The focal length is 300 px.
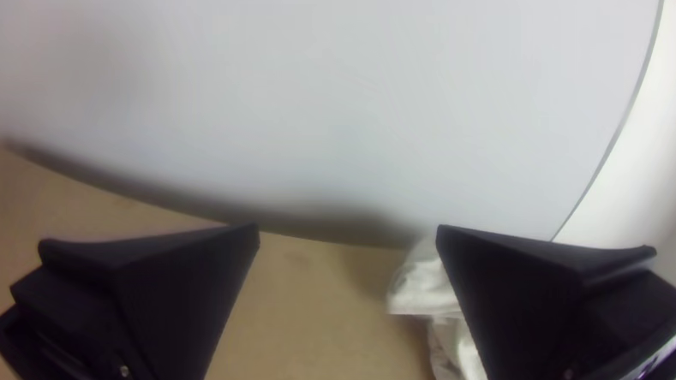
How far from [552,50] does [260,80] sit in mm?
465

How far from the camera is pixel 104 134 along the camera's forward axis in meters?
0.465

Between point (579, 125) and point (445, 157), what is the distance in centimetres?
29.1

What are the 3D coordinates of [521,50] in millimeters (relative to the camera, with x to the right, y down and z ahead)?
(278, -204, 345)

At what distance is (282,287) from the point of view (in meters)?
0.360

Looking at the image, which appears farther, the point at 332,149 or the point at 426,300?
the point at 332,149

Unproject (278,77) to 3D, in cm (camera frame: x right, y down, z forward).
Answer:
(-8.7, -16.2, 39.9)

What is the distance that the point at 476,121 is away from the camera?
42.8 cm

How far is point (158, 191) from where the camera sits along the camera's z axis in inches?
21.69

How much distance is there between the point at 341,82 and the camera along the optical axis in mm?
402

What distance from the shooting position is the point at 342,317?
0.339m

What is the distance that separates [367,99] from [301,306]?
30.1 centimetres

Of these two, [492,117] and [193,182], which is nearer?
[492,117]

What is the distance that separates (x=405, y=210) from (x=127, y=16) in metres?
0.612

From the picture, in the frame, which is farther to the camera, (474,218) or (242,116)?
(474,218)

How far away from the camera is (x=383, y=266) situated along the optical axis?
1.351 feet

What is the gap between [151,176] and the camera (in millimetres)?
527

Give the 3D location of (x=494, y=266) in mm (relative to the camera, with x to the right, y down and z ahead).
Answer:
(42, 22, 71)

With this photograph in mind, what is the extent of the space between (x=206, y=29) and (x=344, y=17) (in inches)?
8.01

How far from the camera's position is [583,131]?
16.49 inches

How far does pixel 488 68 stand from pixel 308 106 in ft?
0.924
